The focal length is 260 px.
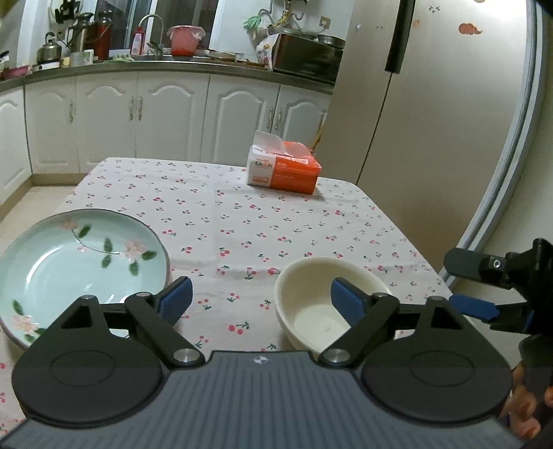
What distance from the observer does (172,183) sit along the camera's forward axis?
0.430m

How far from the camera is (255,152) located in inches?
17.53

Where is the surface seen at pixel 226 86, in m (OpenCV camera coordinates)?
(-0.191, -0.704, 1.212)

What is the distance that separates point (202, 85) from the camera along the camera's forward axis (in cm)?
117.7

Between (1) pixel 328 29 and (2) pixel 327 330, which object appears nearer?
(2) pixel 327 330

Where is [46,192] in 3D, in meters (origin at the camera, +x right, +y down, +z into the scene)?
(-1.321, -0.169, 1.145)

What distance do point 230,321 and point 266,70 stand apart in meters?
1.363

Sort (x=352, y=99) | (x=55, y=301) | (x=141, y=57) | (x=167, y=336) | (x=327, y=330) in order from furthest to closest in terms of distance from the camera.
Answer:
(x=141, y=57) → (x=352, y=99) → (x=327, y=330) → (x=55, y=301) → (x=167, y=336)

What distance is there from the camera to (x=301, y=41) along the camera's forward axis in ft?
4.117

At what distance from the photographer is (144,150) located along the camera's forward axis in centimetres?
128.9

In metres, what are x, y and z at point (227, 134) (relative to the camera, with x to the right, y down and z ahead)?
(-0.198, -0.478, 1.371)

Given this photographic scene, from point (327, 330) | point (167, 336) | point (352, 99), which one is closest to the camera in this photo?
point (167, 336)

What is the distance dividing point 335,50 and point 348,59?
63.1 cm

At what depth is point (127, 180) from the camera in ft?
1.345

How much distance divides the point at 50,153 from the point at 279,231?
153.8cm

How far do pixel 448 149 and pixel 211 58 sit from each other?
1507mm

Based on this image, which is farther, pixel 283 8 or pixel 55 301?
pixel 283 8

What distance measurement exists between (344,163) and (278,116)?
606 mm

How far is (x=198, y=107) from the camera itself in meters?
1.239

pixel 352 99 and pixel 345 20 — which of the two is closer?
pixel 352 99

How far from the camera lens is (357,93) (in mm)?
847

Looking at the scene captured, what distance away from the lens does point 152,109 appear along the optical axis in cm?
117.6

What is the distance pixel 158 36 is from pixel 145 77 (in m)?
0.660
